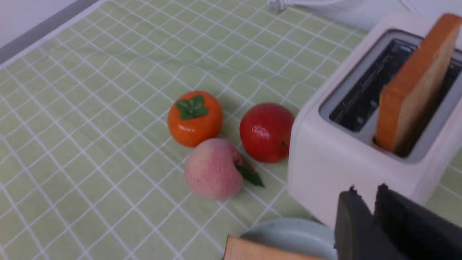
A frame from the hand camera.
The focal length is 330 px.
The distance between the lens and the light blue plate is 400 mm.
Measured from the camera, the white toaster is 289 mm away.
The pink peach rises 75 mm from the work surface.
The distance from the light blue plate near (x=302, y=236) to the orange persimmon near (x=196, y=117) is 216 mm.
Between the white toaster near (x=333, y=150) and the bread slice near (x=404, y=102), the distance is 70 mm.
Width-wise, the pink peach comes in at 68 mm.
